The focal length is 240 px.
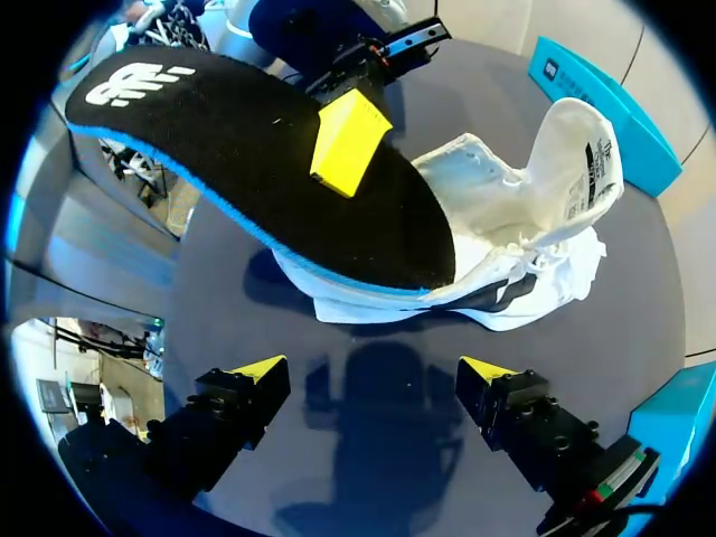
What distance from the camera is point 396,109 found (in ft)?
0.93

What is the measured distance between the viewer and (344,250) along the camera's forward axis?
3.23 inches

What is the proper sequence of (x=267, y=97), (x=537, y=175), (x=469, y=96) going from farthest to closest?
(x=469, y=96)
(x=537, y=175)
(x=267, y=97)

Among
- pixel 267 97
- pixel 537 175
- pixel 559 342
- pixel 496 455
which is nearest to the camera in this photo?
pixel 267 97

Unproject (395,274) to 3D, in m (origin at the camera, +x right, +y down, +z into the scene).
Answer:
(0.009, 0.000, 0.098)

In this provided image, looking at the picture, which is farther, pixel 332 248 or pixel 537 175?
pixel 537 175

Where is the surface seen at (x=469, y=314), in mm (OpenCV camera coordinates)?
(80, 33, 185)

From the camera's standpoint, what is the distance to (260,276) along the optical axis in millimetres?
221

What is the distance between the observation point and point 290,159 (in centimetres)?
7.0

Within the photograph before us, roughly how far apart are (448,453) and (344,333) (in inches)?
5.82

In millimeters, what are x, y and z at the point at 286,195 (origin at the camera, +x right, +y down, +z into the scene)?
(-28, -26, 69)

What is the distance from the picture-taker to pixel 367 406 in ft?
0.58

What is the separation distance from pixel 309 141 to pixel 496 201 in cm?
12.6

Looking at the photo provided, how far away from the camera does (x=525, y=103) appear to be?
0.948ft

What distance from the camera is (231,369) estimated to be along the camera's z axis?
0.633 ft

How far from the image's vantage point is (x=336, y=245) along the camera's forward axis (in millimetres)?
80

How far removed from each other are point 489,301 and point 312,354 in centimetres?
15.0

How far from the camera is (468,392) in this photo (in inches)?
3.58

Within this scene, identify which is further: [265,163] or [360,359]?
[360,359]

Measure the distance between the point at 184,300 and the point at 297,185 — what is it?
0.26 metres

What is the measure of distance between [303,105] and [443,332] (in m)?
0.19

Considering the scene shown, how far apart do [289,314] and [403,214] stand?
5.95 inches

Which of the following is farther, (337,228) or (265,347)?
(265,347)
